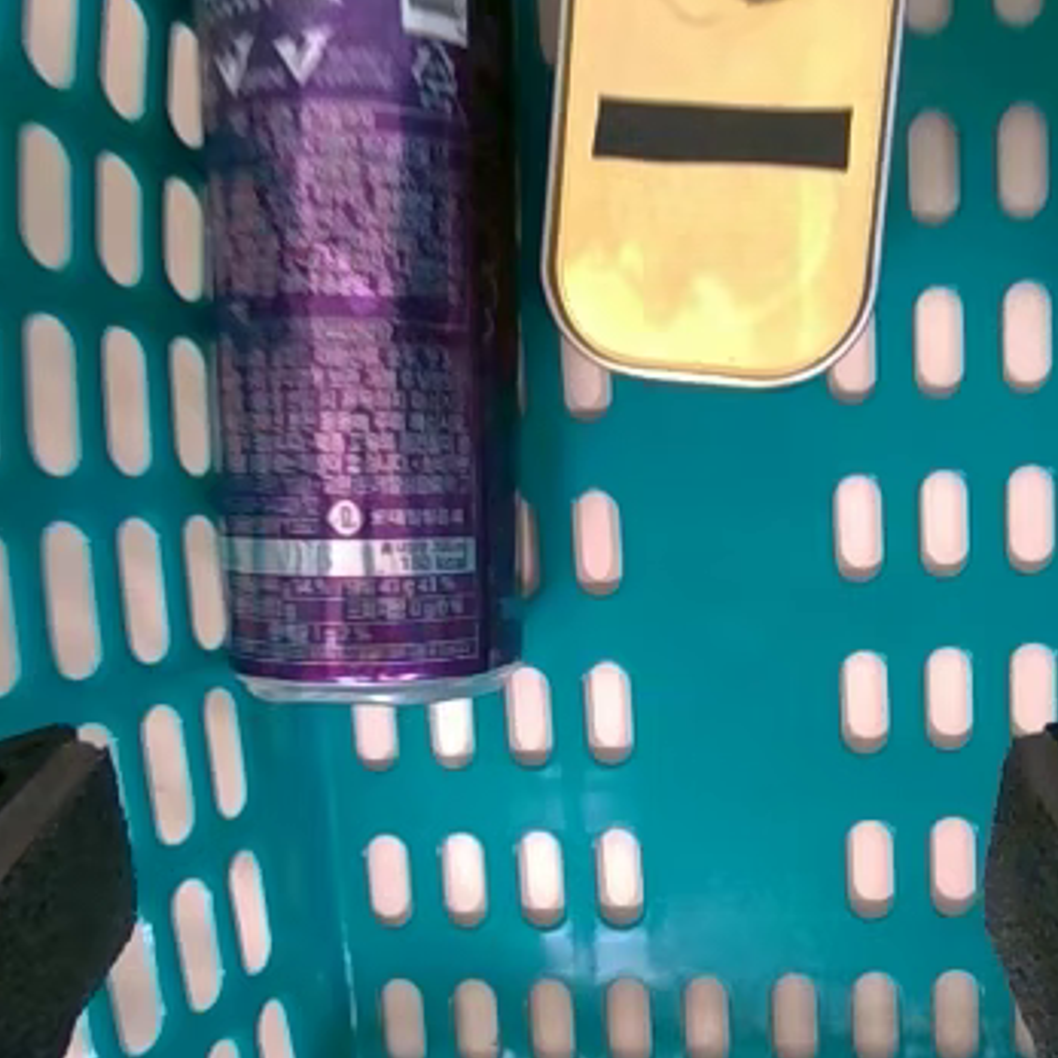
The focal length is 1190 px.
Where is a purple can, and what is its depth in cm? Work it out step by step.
Location: (364, 339)
Edge pixels: (216, 319), (509, 308)
Size in pixels = √((509 - 216)² + (319 - 308)²) = 293 px
Actual size ≈ 5.2 cm
Distance = focal length · actual size / size in pixels = 1190 · 5.2 / 293 = 21.1 cm
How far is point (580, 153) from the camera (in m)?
0.202
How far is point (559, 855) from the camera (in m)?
0.266
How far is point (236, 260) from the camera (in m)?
0.205
